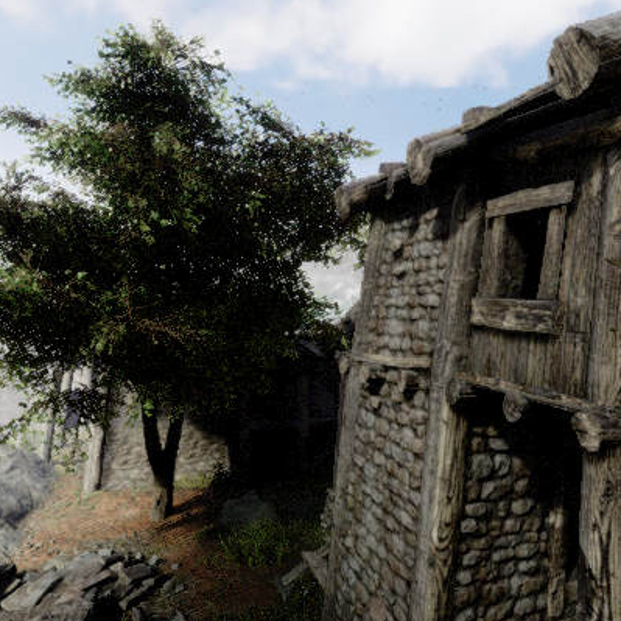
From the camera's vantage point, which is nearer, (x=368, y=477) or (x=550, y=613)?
(x=550, y=613)

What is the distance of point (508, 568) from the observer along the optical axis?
627cm

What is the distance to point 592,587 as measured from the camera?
4044 mm

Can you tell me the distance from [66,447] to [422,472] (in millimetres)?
26559

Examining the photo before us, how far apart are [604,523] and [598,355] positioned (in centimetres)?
140

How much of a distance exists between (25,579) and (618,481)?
12.8m

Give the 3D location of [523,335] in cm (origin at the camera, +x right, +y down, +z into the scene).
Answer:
(232, 27, 520)

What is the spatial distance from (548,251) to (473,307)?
4.04 feet

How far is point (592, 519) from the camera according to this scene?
404 cm

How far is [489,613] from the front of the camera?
6129 millimetres

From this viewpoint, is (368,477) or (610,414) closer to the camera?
(610,414)

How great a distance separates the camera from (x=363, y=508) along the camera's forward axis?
25.8ft

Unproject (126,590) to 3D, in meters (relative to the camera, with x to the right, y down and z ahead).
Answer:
(-3.85, 5.98, 11.06)

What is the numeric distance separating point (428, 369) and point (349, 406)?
2322 millimetres

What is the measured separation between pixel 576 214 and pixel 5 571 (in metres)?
13.7

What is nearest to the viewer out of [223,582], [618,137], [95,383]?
[618,137]

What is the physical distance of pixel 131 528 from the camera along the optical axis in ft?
50.3

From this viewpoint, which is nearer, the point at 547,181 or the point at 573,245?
the point at 573,245

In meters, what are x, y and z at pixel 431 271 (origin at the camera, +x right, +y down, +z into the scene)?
(1.74, -0.55, 6.91)

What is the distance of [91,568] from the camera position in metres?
11.6

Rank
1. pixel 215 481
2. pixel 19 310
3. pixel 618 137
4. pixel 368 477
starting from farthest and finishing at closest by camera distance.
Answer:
pixel 215 481 → pixel 19 310 → pixel 368 477 → pixel 618 137

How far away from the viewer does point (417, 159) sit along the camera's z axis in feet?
19.8

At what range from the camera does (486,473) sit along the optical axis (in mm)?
6221
